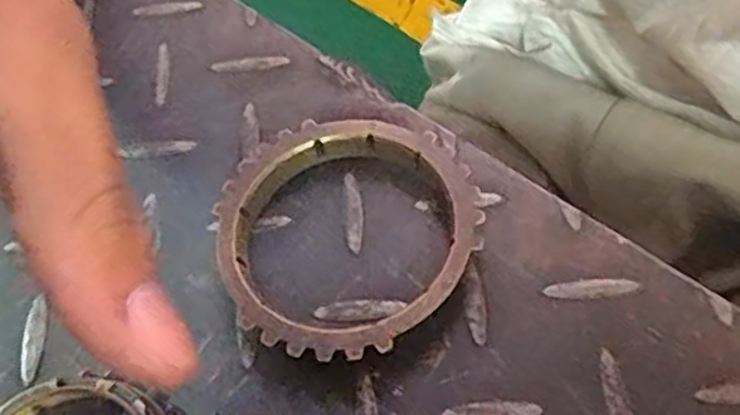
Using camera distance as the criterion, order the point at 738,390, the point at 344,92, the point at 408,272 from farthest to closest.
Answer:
1. the point at 344,92
2. the point at 408,272
3. the point at 738,390

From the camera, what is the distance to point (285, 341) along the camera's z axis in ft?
0.584

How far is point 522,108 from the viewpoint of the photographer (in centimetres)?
43.1

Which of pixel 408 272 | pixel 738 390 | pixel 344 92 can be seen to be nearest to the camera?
pixel 738 390

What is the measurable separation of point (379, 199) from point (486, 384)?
0.057 metres

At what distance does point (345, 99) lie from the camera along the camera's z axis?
22.2 centimetres

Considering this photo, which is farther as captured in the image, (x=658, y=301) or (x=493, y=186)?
(x=493, y=186)

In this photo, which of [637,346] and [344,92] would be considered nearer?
[637,346]

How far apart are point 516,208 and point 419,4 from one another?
40.08 inches

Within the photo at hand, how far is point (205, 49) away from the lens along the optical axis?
240 mm

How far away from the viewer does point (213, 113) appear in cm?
22.7

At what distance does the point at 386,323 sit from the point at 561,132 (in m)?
0.264

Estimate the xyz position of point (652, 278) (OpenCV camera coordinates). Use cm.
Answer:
(6.7, 1.7, 18.3)

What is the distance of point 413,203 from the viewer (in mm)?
203

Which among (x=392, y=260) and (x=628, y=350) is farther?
(x=392, y=260)

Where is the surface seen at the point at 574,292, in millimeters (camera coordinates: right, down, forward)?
(49, 20, 184)

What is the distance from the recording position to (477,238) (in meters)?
0.185

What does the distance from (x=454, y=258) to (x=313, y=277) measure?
0.038m

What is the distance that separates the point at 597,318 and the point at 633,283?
0.013 m

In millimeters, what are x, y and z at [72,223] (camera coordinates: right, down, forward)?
(-47, 2, 120)

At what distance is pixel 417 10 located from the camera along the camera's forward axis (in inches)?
45.73

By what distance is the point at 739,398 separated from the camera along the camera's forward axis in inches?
6.55
